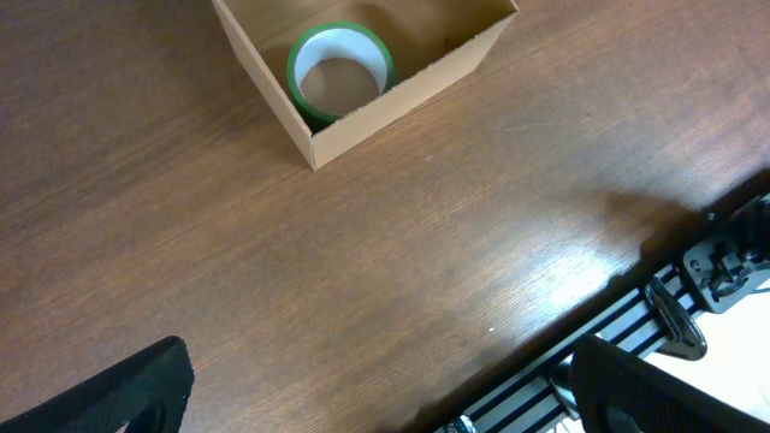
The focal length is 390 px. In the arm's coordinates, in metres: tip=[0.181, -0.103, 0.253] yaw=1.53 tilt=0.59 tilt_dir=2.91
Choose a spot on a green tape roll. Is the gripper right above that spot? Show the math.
Green tape roll: pixel (343, 40)
Going straight down, the gripper lands at: (347, 288)
Gap right in the image ≈ -0.010 m
Gap up in the image ≈ 0.221 m
Image right, in the arm's axes = (cos(yaw), sin(yaw)) = (cos(1.53), sin(1.53)) = (0.041, 0.999)
Image up, in the arm's axes = (-sin(yaw), cos(yaw)) = (-0.999, 0.041)
Move = gap right × image right + gap up × image up = -0.010 × (0.041, 0.999) + 0.221 × (-0.999, 0.041) = (-0.221, -0.001) m
Goal = tip + move = (0.181, -0.103) + (-0.221, -0.001) = (-0.040, -0.104) m
Distance to move = √((-0.221)² + (-0.001)²) = 0.221 m
Lined up (within 0.02 m)? 0.221 ≥ 0.02, so no
